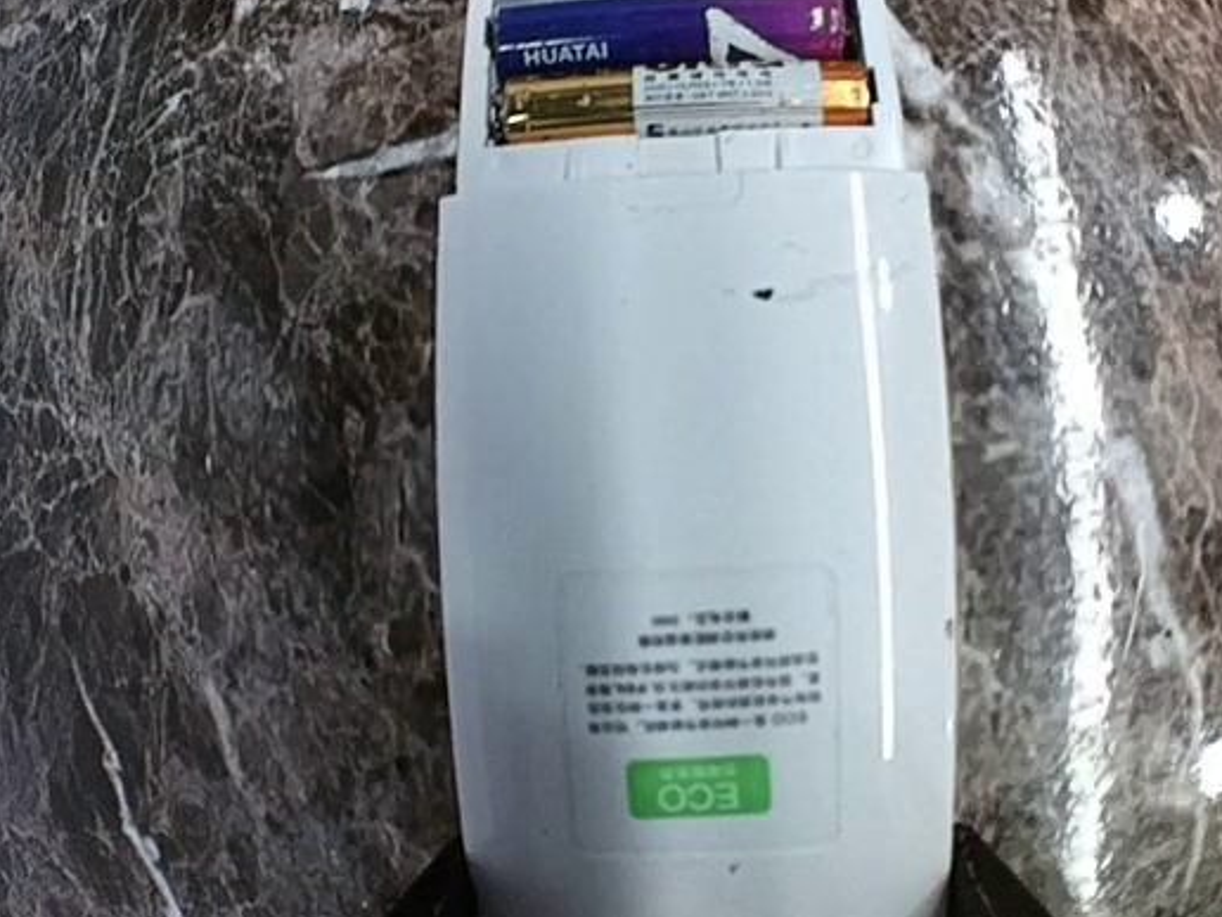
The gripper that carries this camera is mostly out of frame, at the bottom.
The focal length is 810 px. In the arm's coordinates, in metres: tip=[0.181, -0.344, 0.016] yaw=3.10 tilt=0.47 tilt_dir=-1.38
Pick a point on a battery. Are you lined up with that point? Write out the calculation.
Battery: at (754, 95)
Spot straight below the gripper: (715, 875)
Gap right in the picture ≈ 0.007 m
Gap up in the picture ≈ 0.091 m
Picture right, in the arm's axes = (cos(yaw), sin(yaw)) = (cos(3.10), sin(3.10)) = (-0.999, 0.042)
Picture up, in the arm's axes = (-sin(yaw), cos(yaw)) = (-0.042, -0.999)
Move = gap right × picture right + gap up × picture up = 0.007 × (-0.999, 0.042) + 0.091 × (-0.042, -0.999) = (-0.011, -0.091) m
Target = tip + move = (0.181, -0.344) + (-0.011, -0.091) = (0.170, -0.435) m
Distance to move = √((-0.011)² + (-0.091)²) = 0.092 m
Lined up (within 0.02 m)? 0.092 ≥ 0.02, so no
